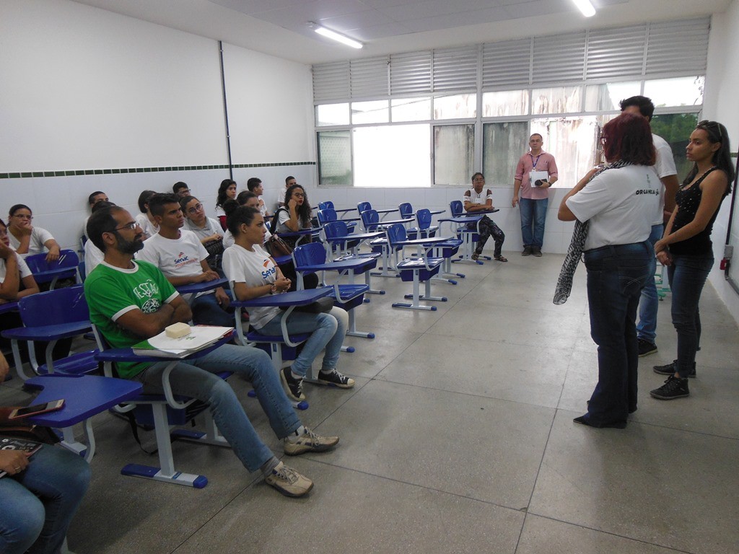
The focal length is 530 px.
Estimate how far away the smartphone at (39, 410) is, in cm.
168.8
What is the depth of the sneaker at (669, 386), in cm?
325.2
